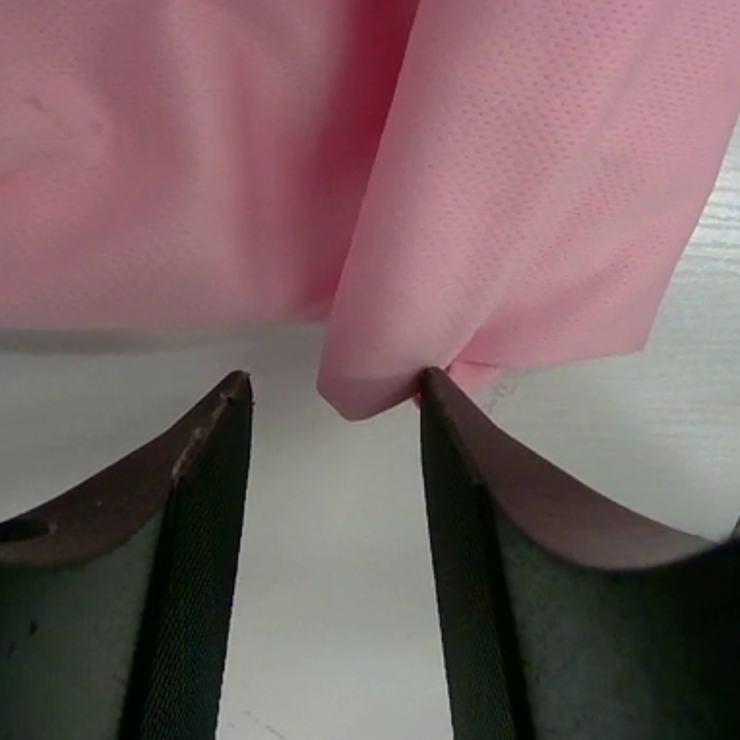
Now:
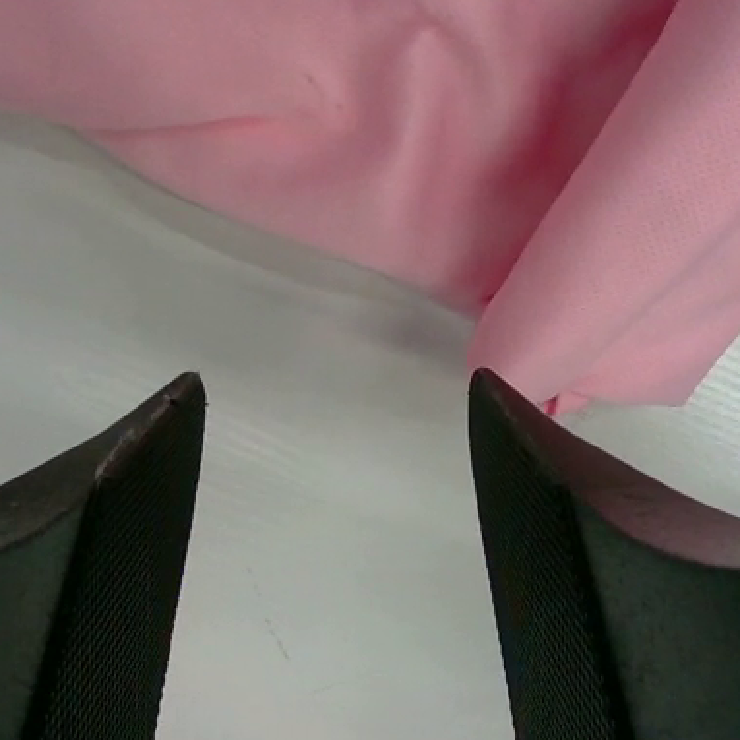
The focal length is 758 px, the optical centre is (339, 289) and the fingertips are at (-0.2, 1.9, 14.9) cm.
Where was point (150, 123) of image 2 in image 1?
out of view
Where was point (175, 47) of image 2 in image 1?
out of view
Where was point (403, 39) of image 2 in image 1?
[151, 6]
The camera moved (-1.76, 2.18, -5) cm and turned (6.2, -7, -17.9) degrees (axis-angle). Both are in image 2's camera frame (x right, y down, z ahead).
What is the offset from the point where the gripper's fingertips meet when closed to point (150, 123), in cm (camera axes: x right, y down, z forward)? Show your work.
Same point in image 1: out of view, so can't triangulate
Depth: about 18.8 cm
Right of the camera = (x - centre x) * depth / focal length = (150 - 339) * 18.8 / 758 = -4.7 cm
Down from the camera = (y - centre y) * depth / focal length = (123 - 289) * 18.8 / 758 = -4.1 cm
Offset = (right, down, depth) - fingertips = (-4.7, -4.1, 18.8) - (-0.2, 1.9, 14.9) = (-4.5, -6.0, 3.9) cm
Would the fingertips close on that exact spot? no
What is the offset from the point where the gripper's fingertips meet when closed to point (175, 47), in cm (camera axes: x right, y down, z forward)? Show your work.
Same point in image 1: out of view, so can't triangulate
Depth: about 17.9 cm
Right of the camera = (x - centre x) * depth / focal length = (175 - 339) * 17.9 / 758 = -3.9 cm
Down from the camera = (y - centre y) * depth / focal length = (47 - 289) * 17.9 / 758 = -5.7 cm
Offset = (right, down, depth) - fingertips = (-3.9, -5.7, 17.9) - (-0.2, 1.9, 14.9) = (-3.7, -7.6, 3.0) cm
Would the fingertips close on that exact spot? no
